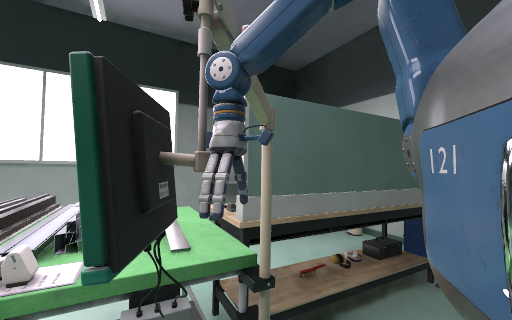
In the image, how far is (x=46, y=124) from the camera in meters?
3.663

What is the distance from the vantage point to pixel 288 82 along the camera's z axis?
19.659ft

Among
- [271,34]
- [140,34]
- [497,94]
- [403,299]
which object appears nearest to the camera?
[497,94]

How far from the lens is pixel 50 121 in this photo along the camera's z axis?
3.686m

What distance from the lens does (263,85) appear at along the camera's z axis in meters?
5.634

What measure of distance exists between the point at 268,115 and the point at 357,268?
2.015 meters

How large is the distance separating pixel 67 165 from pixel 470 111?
4.895m

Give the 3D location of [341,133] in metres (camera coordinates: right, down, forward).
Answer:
(0.640, -0.198, 1.743)

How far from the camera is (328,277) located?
1965mm

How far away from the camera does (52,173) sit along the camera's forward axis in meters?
3.731

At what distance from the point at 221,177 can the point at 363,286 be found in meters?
2.068

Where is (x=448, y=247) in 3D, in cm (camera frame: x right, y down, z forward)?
(14.1, 6.4, 17.1)

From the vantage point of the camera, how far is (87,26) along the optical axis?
3.983 m

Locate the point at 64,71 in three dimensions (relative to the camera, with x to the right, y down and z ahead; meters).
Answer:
(-3.145, -1.453, 3.824)

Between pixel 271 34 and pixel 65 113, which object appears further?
pixel 65 113

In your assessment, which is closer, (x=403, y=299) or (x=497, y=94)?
(x=497, y=94)

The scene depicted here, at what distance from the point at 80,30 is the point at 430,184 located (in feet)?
17.528

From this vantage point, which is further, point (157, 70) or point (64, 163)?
point (157, 70)

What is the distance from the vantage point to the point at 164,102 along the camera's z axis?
177.18 inches

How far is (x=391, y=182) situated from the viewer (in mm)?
2029

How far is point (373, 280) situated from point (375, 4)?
387.0cm

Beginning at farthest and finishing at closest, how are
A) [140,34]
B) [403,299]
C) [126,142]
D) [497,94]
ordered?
[140,34], [403,299], [126,142], [497,94]

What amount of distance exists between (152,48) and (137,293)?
15.902ft
